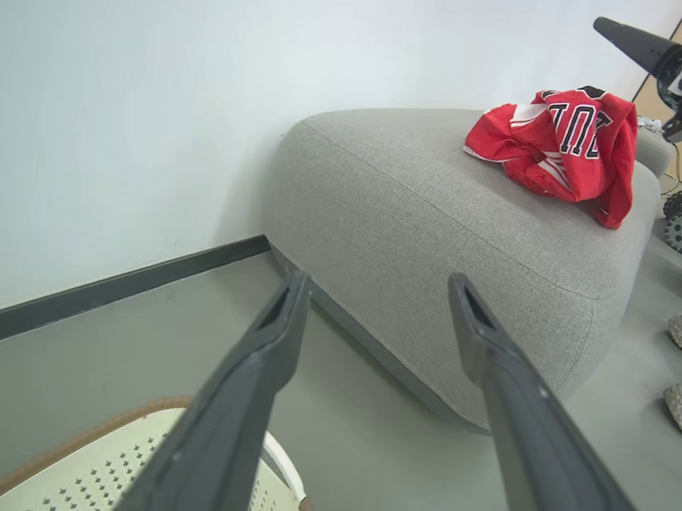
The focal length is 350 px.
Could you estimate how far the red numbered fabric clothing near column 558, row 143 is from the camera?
About 14.9 in.
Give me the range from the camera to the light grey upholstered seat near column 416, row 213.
About 16.3 in.
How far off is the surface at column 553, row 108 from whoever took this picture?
The depth is 15.2 in.
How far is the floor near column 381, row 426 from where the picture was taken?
The camera is 20.1 in from the floor near column 381, row 426.
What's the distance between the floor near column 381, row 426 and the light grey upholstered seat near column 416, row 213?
My estimate is 13.0 in.
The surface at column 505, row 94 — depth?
About 41.7 in.
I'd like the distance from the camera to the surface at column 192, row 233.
I'd estimate 24.2 in.
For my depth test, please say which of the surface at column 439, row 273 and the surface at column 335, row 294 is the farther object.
The surface at column 335, row 294 is the more distant one.
